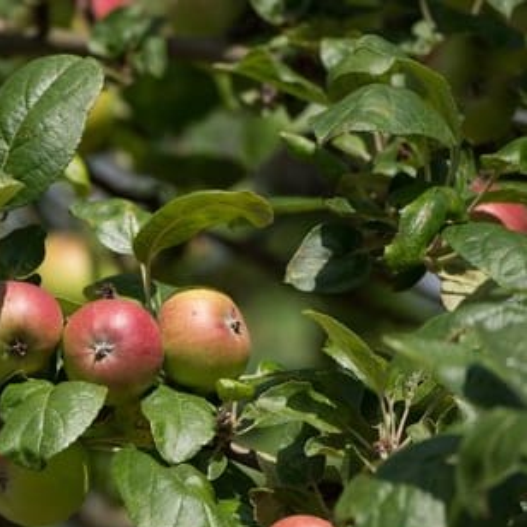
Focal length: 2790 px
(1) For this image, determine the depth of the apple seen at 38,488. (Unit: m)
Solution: 1.342m.
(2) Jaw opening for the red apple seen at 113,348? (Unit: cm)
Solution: 5.0cm, roughly.
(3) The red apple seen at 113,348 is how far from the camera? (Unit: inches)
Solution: About 51.7in from the camera.
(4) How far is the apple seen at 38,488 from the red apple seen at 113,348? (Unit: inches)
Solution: approx 3.2in
